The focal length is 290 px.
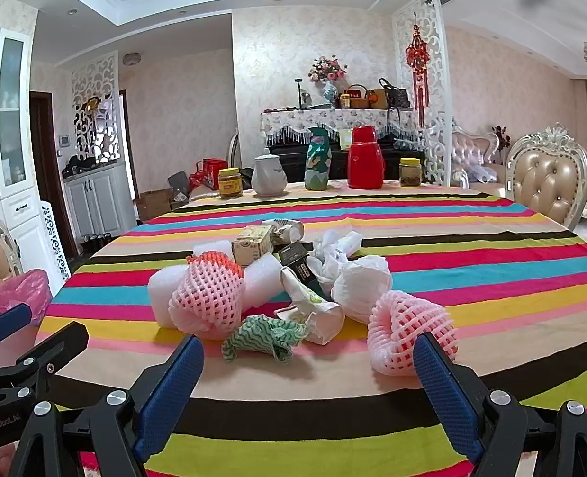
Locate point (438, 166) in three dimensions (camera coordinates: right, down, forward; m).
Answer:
(1.353, -0.705, 2.456)

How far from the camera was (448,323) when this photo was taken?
226mm

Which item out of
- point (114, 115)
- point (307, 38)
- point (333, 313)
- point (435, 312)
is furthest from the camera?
point (114, 115)

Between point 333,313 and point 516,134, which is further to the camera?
point 516,134

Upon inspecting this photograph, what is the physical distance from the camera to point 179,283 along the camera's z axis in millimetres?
318

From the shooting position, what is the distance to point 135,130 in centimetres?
378.1

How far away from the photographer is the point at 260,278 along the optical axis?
364 mm

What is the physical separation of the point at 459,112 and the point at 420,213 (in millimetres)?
3172

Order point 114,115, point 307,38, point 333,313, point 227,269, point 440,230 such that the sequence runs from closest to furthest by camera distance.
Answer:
point 333,313, point 227,269, point 440,230, point 307,38, point 114,115

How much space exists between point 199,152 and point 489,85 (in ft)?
13.572

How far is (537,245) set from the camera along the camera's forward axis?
0.482 metres

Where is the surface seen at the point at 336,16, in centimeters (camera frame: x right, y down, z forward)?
(42.9, -248.1, 252.8)

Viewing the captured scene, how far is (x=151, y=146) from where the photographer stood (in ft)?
12.794

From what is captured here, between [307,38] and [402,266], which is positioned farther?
[307,38]

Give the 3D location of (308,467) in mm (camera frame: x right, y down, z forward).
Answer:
(8, 164, 164)

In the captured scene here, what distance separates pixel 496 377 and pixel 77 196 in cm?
392.2

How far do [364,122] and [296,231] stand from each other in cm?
243.0

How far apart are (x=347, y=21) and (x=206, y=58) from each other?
2.072m

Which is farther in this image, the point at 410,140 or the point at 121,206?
the point at 121,206

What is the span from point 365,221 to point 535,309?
0.451m

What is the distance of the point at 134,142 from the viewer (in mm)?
3845

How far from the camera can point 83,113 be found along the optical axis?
2.773 metres

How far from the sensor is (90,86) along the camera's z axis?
2.669 meters
